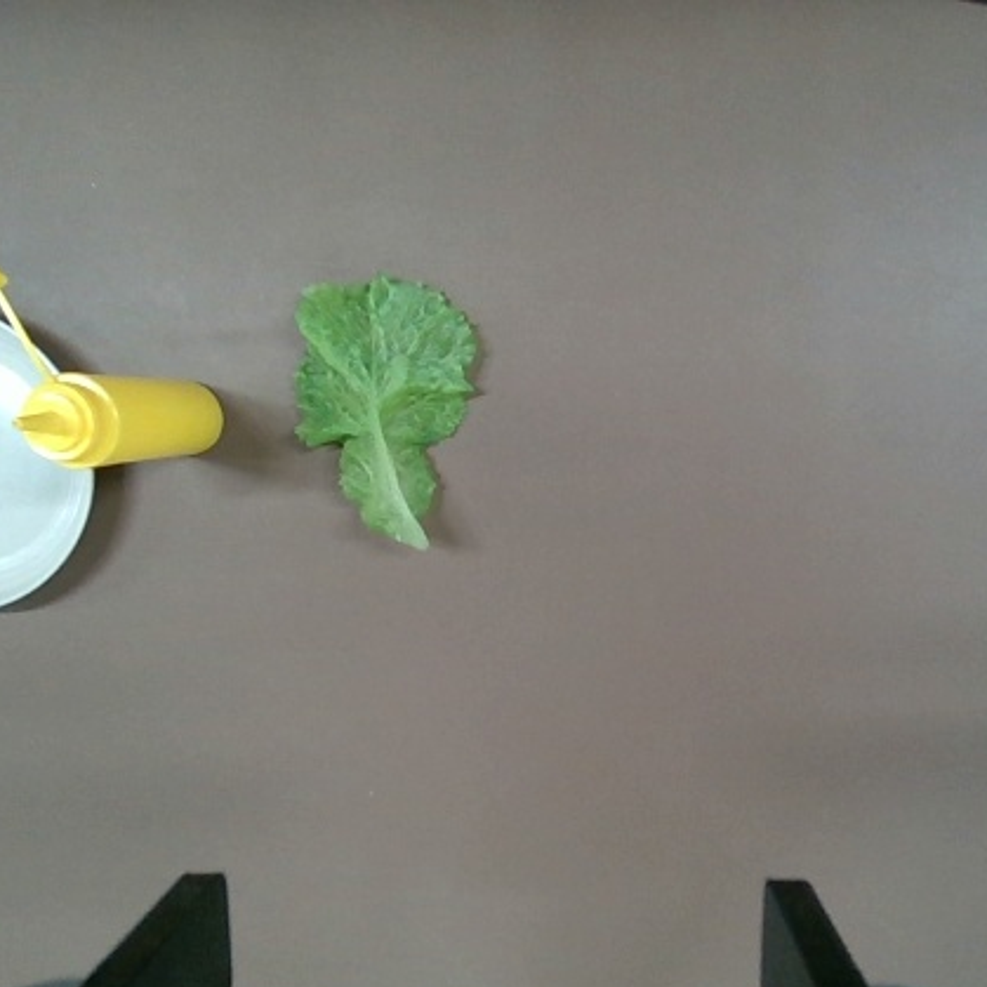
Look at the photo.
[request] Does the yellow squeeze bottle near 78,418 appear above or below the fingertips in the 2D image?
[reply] The yellow squeeze bottle near 78,418 appears above the fingertips in the 2D image.
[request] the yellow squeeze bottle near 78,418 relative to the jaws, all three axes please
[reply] The arm brings its fingertips to the yellow squeeze bottle near 78,418 by translating the gripper 22.2 centimeters to the left, 10.0 centimeters up and 29.2 centimeters forward.
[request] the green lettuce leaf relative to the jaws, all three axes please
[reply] The arm brings its fingertips to the green lettuce leaf by translating the gripper 9.7 centimeters to the left, 12.5 centimeters up and 41.7 centimeters forward.
